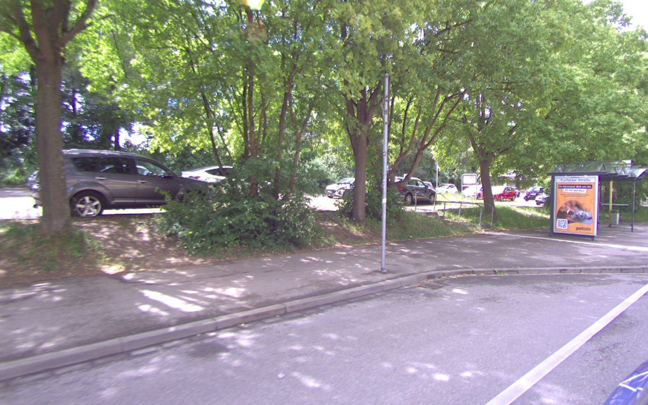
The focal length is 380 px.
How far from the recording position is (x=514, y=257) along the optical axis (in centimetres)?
875

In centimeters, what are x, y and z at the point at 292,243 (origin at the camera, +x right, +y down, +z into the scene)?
(-75, 95, 908)

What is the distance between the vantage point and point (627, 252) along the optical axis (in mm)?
9561

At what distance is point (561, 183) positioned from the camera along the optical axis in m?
13.5

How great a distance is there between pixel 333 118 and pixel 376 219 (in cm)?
553

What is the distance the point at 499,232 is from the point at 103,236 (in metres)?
12.6

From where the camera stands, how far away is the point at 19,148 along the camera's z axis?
80.4 ft

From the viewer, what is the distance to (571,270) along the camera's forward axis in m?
7.93

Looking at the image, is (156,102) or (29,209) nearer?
(29,209)

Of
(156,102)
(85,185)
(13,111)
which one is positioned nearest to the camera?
(85,185)

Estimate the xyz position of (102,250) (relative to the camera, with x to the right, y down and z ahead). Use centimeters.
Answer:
(-409, 86, 704)

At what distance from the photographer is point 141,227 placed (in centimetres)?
851

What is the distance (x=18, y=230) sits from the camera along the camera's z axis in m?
6.99

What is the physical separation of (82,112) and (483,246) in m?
24.1

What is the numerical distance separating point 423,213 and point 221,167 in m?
9.68

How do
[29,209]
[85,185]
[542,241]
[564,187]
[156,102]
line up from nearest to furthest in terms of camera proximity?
[29,209]
[85,185]
[156,102]
[542,241]
[564,187]

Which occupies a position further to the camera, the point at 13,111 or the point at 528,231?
the point at 13,111

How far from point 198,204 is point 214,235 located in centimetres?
77

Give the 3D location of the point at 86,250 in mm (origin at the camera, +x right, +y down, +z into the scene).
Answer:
(-4317, 839, 6925)

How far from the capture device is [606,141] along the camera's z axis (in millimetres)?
13733

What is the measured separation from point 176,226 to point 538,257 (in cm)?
843

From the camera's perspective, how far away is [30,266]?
616 centimetres

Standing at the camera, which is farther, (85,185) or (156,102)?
(156,102)
